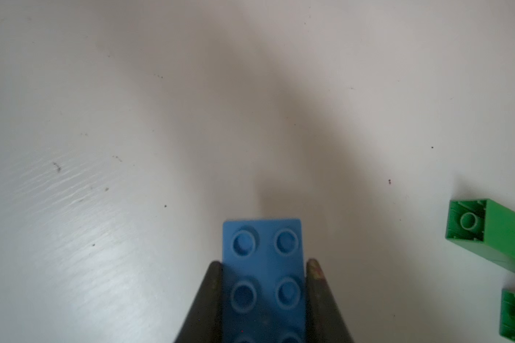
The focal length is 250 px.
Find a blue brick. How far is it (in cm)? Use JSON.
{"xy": [263, 291], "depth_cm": 8.2}
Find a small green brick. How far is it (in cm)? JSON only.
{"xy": [487, 228], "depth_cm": 17.8}
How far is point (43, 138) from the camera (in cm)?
15.8
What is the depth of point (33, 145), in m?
0.155
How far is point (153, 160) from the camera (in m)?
0.168
